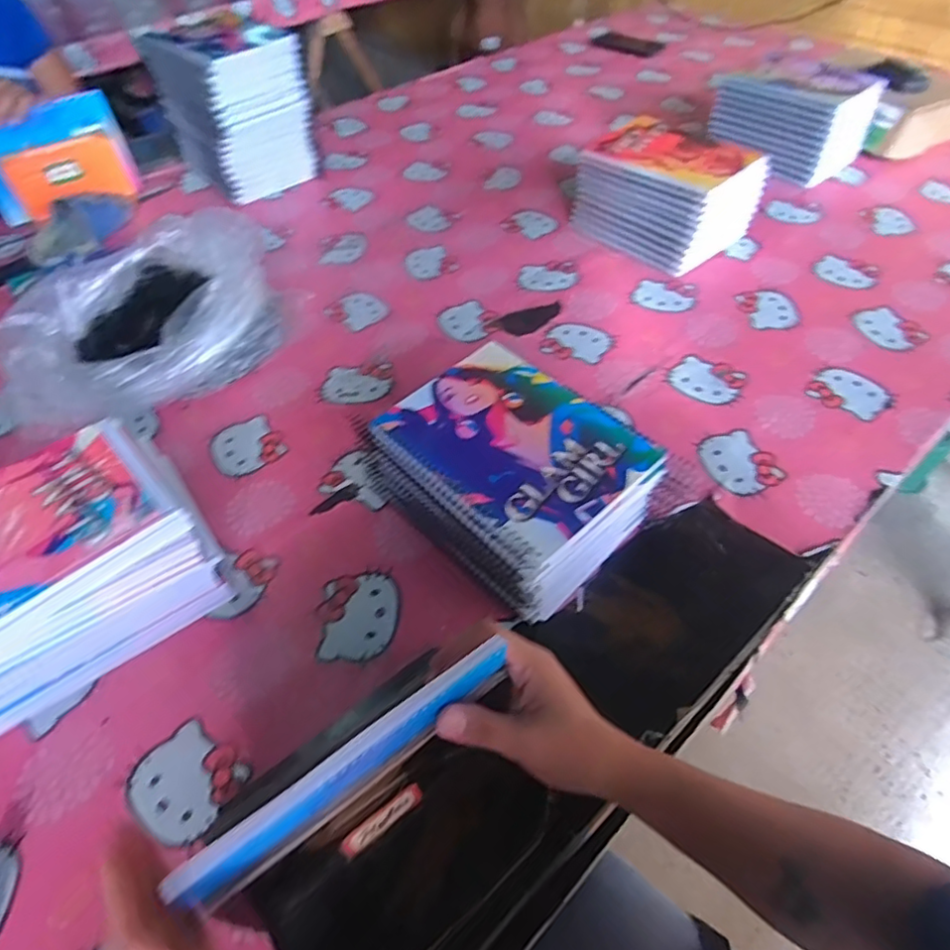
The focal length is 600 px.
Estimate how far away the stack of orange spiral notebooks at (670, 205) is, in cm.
85.3
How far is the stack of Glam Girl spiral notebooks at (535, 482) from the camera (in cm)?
52.9
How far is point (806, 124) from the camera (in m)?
0.943
